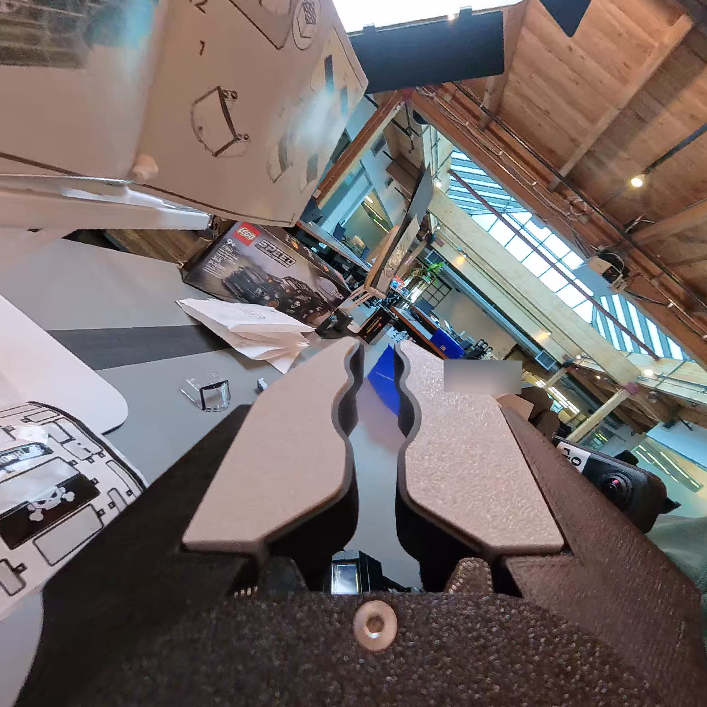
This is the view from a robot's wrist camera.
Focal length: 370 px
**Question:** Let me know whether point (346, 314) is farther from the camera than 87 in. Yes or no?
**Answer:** No

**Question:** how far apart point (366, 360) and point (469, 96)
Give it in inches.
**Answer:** 206.0 in

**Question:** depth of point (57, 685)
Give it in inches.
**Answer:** 1.9 in

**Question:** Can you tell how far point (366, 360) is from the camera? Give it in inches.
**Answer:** 43.7 in

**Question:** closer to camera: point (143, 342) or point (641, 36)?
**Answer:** Point (143, 342)

